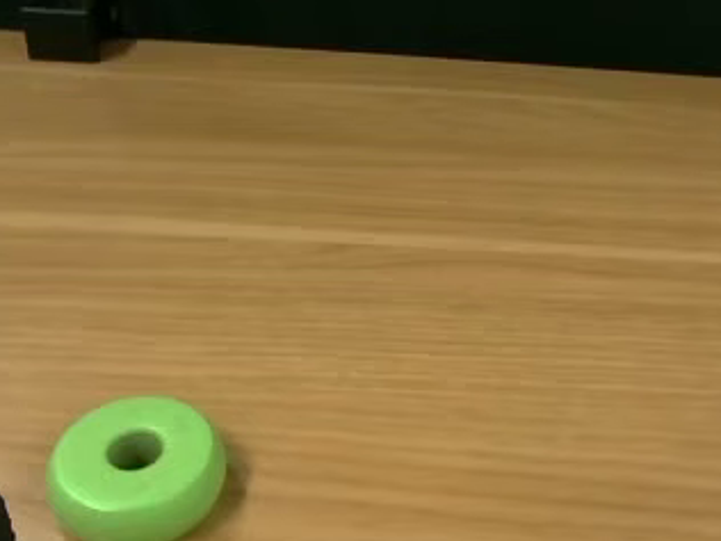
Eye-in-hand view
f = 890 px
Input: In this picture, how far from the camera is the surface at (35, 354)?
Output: 35.0 centimeters
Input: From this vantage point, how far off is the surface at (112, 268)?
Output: 39.8 centimeters
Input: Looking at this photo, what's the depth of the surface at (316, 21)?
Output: 70.0 centimeters
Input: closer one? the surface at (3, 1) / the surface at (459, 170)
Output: the surface at (459, 170)
